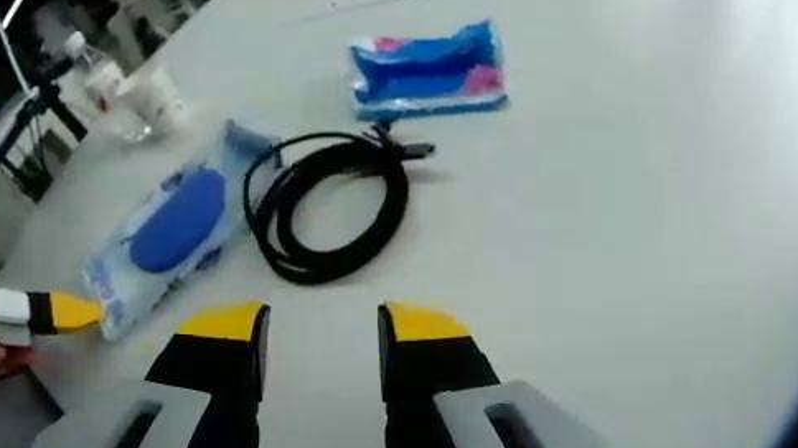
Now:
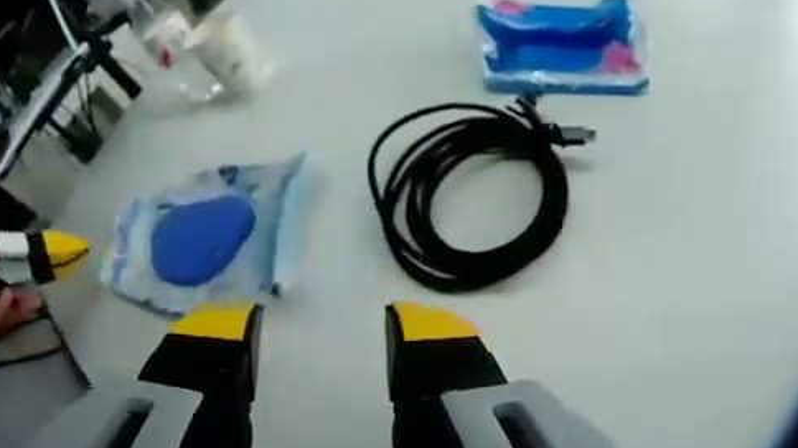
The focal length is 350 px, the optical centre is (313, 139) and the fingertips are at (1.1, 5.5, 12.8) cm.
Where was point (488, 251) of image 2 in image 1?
[335, 250]
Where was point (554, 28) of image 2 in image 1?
[416, 60]
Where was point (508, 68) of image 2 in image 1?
[376, 98]
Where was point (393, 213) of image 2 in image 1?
[268, 225]
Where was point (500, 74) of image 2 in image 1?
[367, 105]
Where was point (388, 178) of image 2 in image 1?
[261, 198]
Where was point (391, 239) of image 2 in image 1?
[262, 245]
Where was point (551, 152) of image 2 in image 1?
[401, 167]
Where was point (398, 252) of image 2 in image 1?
[268, 255]
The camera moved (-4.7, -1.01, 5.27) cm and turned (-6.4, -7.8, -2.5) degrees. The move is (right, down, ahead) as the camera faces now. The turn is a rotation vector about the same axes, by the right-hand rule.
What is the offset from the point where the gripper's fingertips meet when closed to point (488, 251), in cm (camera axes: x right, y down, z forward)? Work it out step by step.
Same point in image 1: (335, 250)
Lens distortion: too large to triangulate
Depth: about 14.7 cm
Right of the camera: about 8.4 cm
Down from the camera: about 5.4 cm
From the fingertips = (right, down, depth) - fingertips = (8.4, 5.4, 14.7) - (1.1, 5.5, 12.8) = (7.3, -0.1, 1.9) cm
Between the fingers? no
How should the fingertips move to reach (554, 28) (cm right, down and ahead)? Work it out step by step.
Same point in image 1: (416, 60)
Lens distortion: too large to triangulate
Depth: about 19.5 cm
Right of the camera: about 17.0 cm
Down from the camera: about -7.8 cm
From the fingertips = (right, down, depth) - fingertips = (17.0, -7.8, 19.5) - (1.1, 5.5, 12.8) = (15.9, -13.3, 6.7) cm
Between the fingers? no
